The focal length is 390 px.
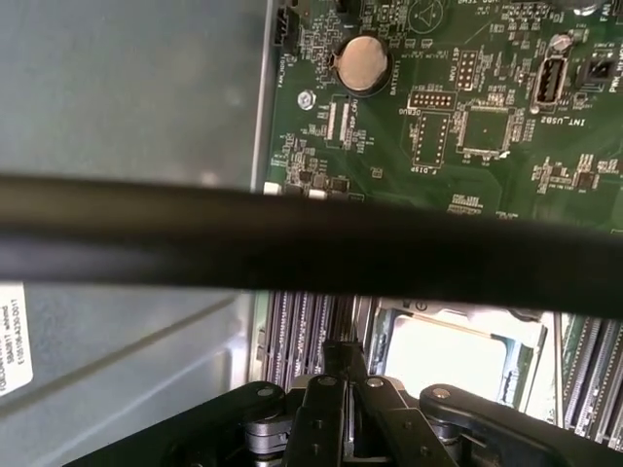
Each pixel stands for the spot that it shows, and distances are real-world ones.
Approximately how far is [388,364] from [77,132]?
5.36 inches

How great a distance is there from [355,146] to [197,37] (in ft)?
0.232

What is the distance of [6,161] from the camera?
0.084 meters

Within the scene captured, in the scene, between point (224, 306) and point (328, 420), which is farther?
point (224, 306)

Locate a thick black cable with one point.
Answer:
(311, 238)

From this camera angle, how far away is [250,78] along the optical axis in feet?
0.527

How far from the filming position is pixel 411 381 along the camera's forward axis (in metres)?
0.156

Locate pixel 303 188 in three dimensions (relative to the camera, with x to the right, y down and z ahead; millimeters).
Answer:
(-4, -22, 170)

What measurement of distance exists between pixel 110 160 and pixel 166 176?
23 millimetres

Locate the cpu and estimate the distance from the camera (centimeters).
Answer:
[453,355], 14.7 centimeters

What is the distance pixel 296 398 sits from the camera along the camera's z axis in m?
0.113

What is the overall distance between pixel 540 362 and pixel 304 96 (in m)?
0.140

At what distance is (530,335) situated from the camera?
136 mm

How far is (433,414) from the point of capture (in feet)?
0.347

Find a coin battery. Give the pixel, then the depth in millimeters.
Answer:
(362,63), 146 millimeters

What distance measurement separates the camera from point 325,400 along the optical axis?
10.1 cm

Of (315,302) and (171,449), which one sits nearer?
(171,449)

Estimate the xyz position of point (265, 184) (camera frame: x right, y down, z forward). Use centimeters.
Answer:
(-2.0, -2.3, 16.3)

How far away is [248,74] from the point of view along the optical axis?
159mm

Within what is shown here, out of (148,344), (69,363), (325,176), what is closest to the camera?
(69,363)
